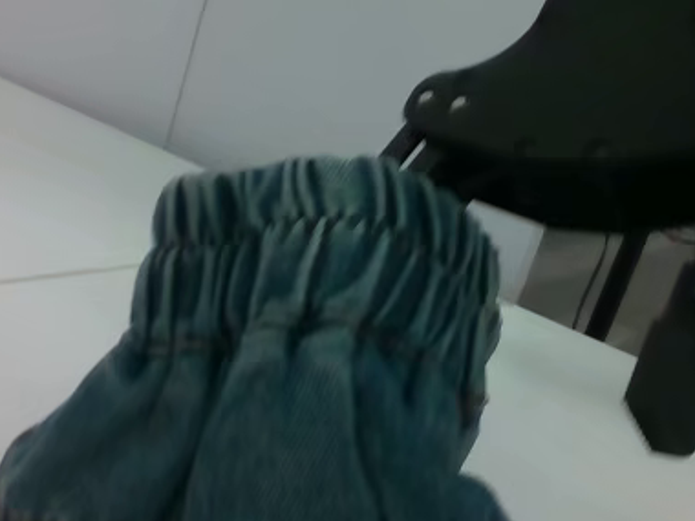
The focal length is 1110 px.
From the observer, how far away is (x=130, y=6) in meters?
1.12

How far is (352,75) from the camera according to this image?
3.331 feet

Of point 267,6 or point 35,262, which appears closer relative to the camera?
point 35,262

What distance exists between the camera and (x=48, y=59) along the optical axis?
1.16 meters

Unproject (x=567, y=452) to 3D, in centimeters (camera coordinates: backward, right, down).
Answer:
(-63.5, 12.4, 10.8)

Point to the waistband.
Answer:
[322,253]

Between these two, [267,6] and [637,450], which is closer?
[637,450]

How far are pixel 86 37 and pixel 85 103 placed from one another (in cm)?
6.8

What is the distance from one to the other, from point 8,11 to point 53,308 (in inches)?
26.45

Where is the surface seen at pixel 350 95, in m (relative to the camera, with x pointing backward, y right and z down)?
(-1.017, 0.003, -0.151)

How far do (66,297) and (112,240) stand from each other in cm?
13.4

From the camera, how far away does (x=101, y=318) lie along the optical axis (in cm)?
61.1

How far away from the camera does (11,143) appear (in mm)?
935

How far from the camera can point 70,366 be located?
0.54m

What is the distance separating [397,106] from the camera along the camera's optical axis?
3.274ft

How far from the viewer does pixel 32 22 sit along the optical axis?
45.94 inches

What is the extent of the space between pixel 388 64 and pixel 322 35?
73 millimetres

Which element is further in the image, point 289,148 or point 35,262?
point 289,148
